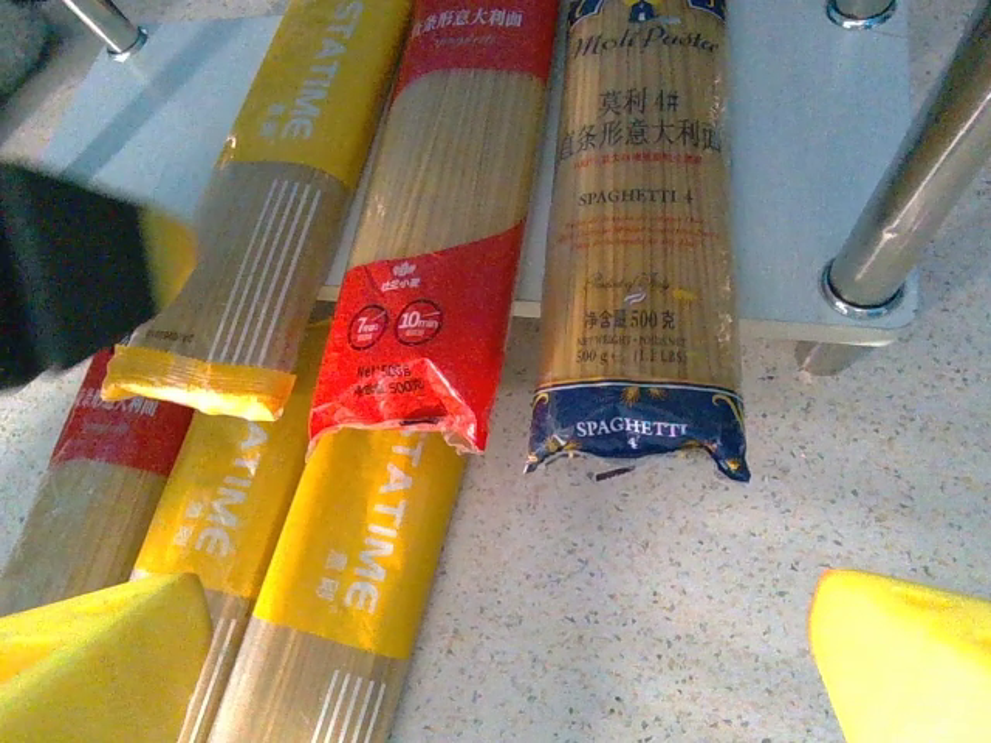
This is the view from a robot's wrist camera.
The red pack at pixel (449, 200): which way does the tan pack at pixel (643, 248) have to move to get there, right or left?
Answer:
left
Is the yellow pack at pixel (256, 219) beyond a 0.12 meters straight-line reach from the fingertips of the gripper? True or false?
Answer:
true
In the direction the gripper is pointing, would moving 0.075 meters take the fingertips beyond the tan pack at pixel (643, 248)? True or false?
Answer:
false
